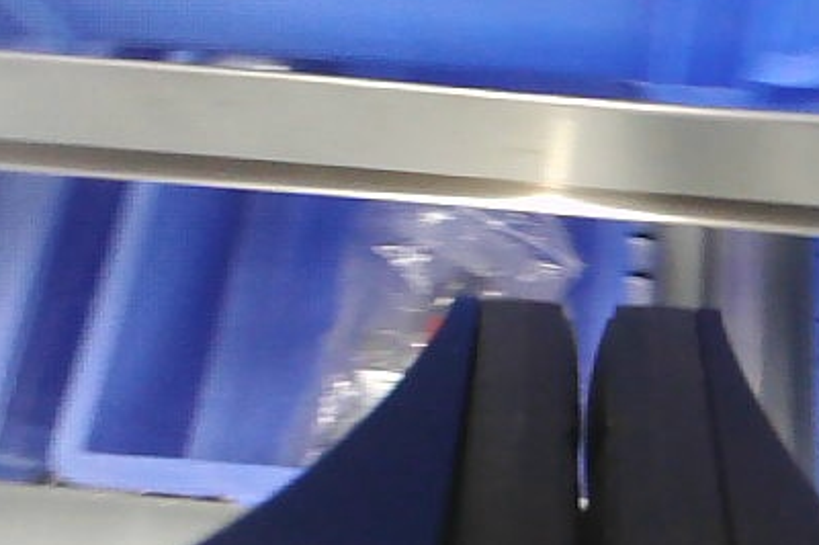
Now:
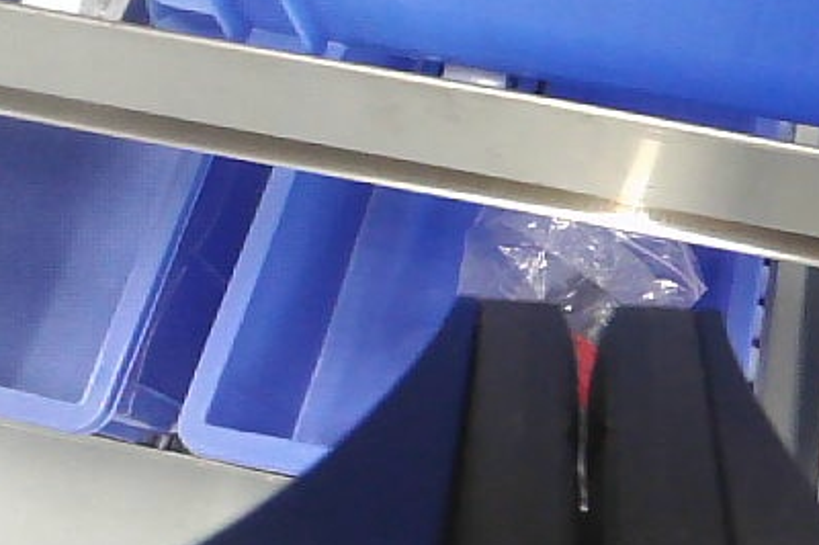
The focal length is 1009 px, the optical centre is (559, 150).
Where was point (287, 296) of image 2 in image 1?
[163, 317]
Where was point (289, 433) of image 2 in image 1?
[181, 453]
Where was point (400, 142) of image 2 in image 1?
[189, 135]
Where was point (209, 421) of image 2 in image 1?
[89, 448]
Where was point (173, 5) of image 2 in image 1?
out of view
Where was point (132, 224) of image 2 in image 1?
[2, 263]
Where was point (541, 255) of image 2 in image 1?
[420, 250]
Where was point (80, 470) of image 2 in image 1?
out of view
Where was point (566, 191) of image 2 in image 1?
[361, 168]
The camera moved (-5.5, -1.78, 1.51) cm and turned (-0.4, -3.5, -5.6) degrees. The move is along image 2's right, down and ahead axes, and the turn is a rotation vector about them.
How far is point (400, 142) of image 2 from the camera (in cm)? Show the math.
In image 1: (189, 135)
Lens distortion: small
Corrected for the turn = (189, 135) rotated by (0.4, 3.5, 5.6) degrees = (261, 96)
Disparity in x = 261 − 400 = -139 px
Pixels from centre = 261 − 559 = -298 px
Depth = (focal length × move right − pixels from centre × move ahead) ÷ disparity = (1009 × (-5.5) − (-298) × 1.51) ÷ (-139) = (-5549.5 − (-449.98)) ÷ (-139) = -5099.52 ÷ (-139) = 36.7 cm
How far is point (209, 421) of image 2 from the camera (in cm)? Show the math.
In image 1: (89, 448)
Lens distortion: small
Corrected for the turn = (89, 448) rotated by (0.4, 3.5, 5.6) degrees = (137, 390)
Disparity in x = 137 − 209 = -72 px
Pixels from centre = 137 − 559 = -422 px
Depth = (focal length × move right − pixels from centre × move ahead) ÷ disparity = (1009 × (-5.5) − (-422) × 1.51) ÷ (-72) = (-5549.5 − (-637.22)) ÷ (-72) = -4912.28 ÷ (-72) = 68.2 cm
